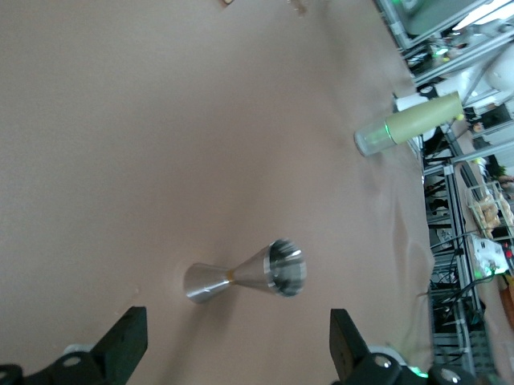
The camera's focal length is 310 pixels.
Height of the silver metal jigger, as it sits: 10.8 centimetres
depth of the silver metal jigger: 27.0 centimetres
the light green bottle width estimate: 6.4 centimetres
